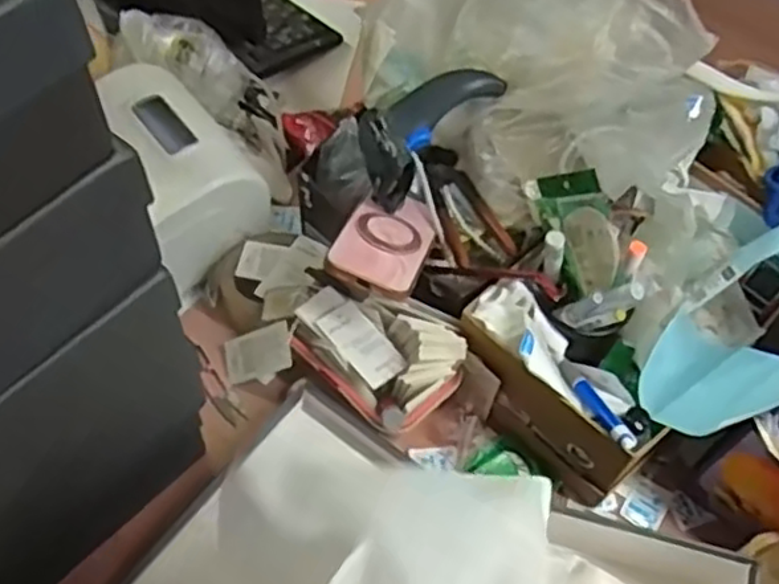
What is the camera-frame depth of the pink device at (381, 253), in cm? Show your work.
Opposite edges: (413, 197), (369, 288)
True size parallel to the image plane ≈ 8.5 cm
Size in pixels = sqrt((413 - 369)^2 + (288 - 197)^2) = 101 px
Focal length ≈ 800 px
Distance from the camera = focal length * true size / size in pixels = 800 * 8.5 / 101 = 67.3 cm
